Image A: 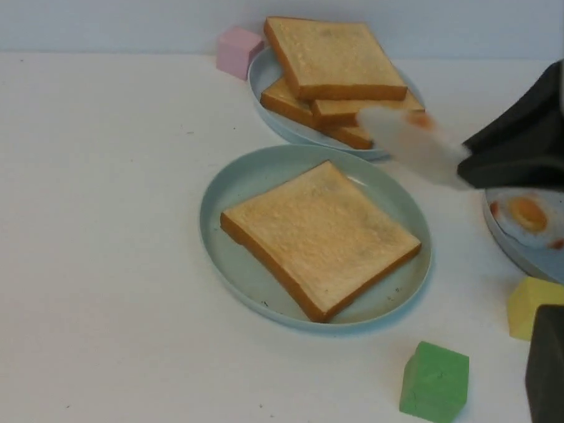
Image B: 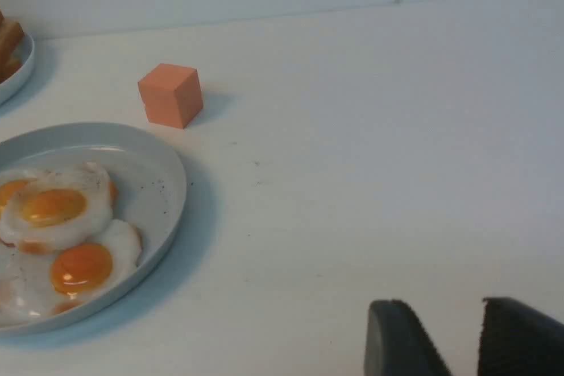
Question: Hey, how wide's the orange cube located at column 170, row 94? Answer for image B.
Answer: Best guess: 5 cm.

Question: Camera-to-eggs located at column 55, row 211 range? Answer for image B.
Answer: The eggs located at column 55, row 211 sit about 33 cm away.

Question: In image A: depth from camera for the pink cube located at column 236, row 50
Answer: 56 cm from the camera.

